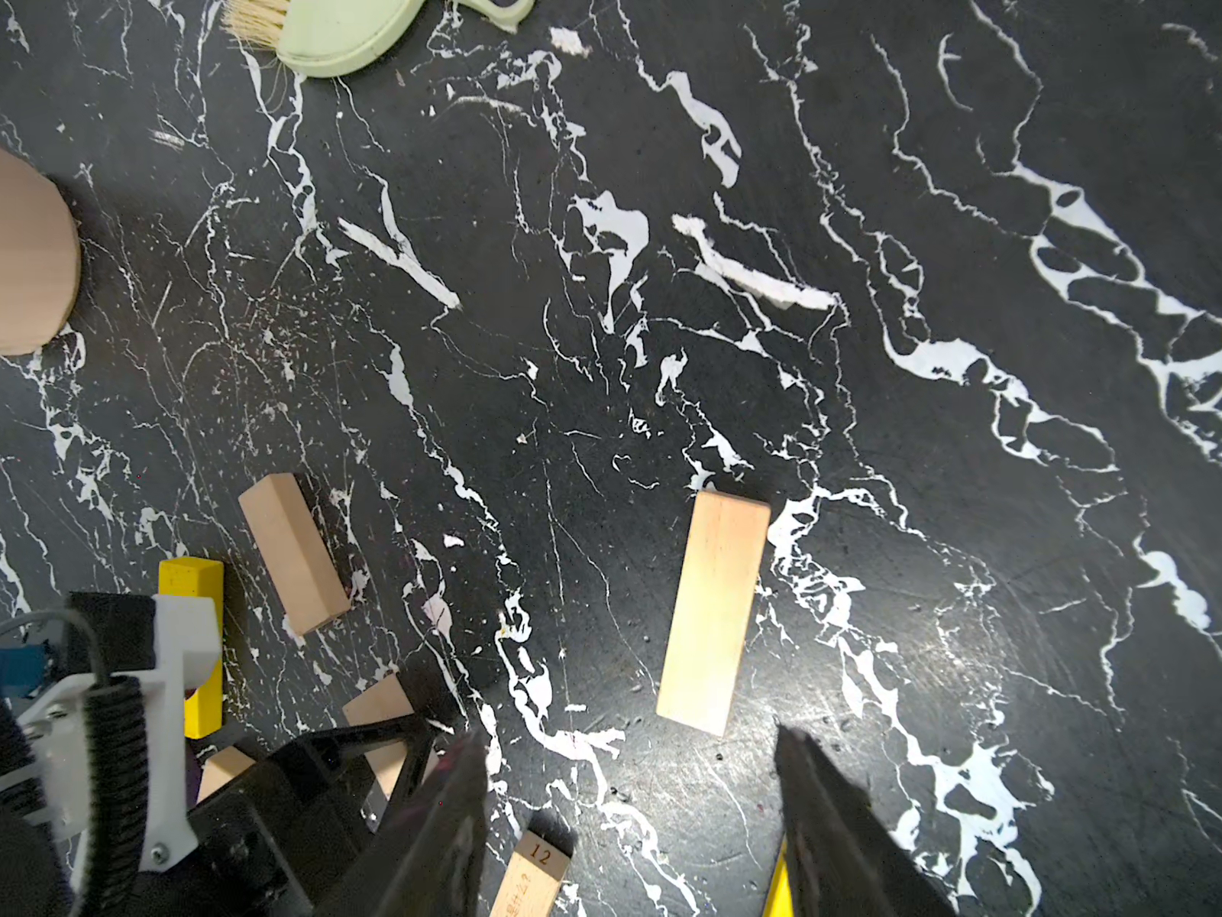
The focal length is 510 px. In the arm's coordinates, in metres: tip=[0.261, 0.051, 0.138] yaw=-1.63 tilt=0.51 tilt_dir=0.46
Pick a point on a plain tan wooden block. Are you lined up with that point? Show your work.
Plain tan wooden block: at (727, 526)
Where the gripper would land: (716, 593)
Error right in the picture ≈ 0.005 m
Error up in the picture ≈ 0.025 m
Picture right, in the arm's axes = (cos(yaw), sin(yaw)) = (cos(-1.63), sin(-1.63)) = (-0.059, -0.998)
Picture up, in the arm's axes = (-sin(yaw), cos(yaw)) = (0.998, -0.059)
Move = error right × picture right + error up × picture up = 0.005 × (-0.059, -0.998) + 0.025 × (0.998, -0.059) = (0.025, -0.006) m
New position = tip + move = (0.261, 0.051) + (0.025, -0.006) = (0.286, 0.045) m
Distance to move = √(0.025² + (-0.006)²) = 0.026 m
Lined up (within 0.02 m)? 0.026 ≥ 0.02, so no
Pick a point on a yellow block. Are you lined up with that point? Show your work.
Yellow block: at (192, 578)
Where the gripper would land: (716, 593)
Error right in the picture ≈ -0.282 m
Error up in the picture ≈ -0.014 m (measured in the arm's xy plane; from this camera angle, the point appears above the landing spot)
Picture right, in the arm's axes = (cos(yaw), sin(yaw)) = (cos(-1.63), sin(-1.63)) = (-0.059, -0.998)
Picture up, in the arm's axes = (-sin(yaw), cos(yaw)) = (0.998, -0.059)
Move = error right × picture right + error up × picture up = -0.282 × (-0.059, -0.998) + (-0.014) × (0.998, -0.059) = (0.003, 0.282) m
New position = tip + move = (0.261, 0.051) + (0.003, 0.282) = (0.264, 0.333) m
Distance to move = √(0.003² + 0.282²) = 0.282 m
Lined up (within 0.02 m)? 0.282 ≥ 0.02, so no
